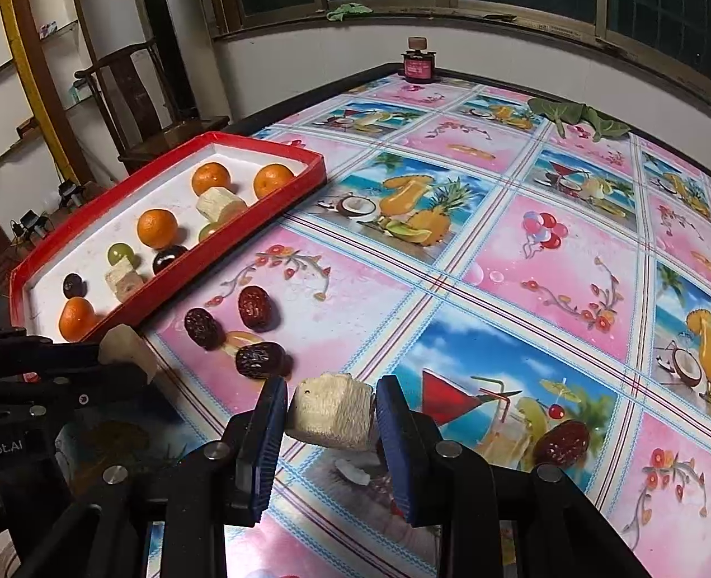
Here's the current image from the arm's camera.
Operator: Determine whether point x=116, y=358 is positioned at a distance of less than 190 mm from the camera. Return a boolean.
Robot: true
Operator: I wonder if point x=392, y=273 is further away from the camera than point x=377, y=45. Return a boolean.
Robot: false
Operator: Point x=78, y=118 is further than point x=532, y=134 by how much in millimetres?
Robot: about 892 mm
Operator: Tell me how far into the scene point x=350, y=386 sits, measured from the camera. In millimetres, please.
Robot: about 112 mm
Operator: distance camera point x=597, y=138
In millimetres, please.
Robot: about 372 mm
